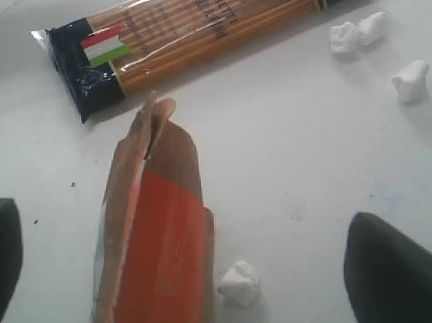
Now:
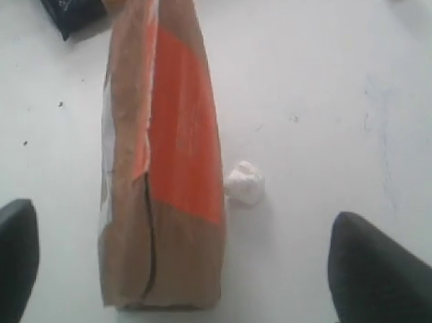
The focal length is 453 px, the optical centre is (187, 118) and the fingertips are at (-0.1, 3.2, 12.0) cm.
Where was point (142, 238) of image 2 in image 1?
out of view
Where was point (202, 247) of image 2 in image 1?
out of view
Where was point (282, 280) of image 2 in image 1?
out of view
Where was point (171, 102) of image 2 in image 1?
[155, 246]
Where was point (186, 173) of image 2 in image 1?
[163, 315]
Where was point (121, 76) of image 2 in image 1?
[115, 205]
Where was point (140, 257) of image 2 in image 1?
out of view
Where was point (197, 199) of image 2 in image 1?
out of view
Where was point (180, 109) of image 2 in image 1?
[162, 250]
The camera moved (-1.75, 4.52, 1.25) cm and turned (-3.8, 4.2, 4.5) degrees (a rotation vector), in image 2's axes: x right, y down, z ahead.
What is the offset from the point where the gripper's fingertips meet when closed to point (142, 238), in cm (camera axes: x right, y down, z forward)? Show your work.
Match in image 1: out of view, so can't triangulate
Depth ≈ 15.8 cm
Right of the camera = (x - centre x) * depth / focal length = (142 - 187) * 15.8 / 453 = -1.6 cm
Down from the camera = (y - centre y) * depth / focal length = (238 - 118) * 15.8 / 453 = 4.2 cm
Offset = (right, down, depth) - fingertips = (-1.6, 4.2, 15.8) - (-0.1, 3.2, 12.0) = (-1.5, 1.0, 3.8) cm
Between the fingers? no
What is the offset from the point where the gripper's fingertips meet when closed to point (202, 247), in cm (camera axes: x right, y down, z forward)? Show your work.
Match in image 1: out of view, so can't triangulate
Depth ≈ 18.6 cm
Right of the camera = (x - centre x) * depth / focal length = (202 - 187) * 18.6 / 453 = 0.6 cm
Down from the camera = (y - centre y) * depth / focal length = (247 - 118) * 18.6 / 453 = 5.3 cm
Offset = (right, down, depth) - fingertips = (0.6, 5.3, 18.6) - (-0.1, 3.2, 12.0) = (0.7, 2.1, 6.6) cm
Between the fingers? no
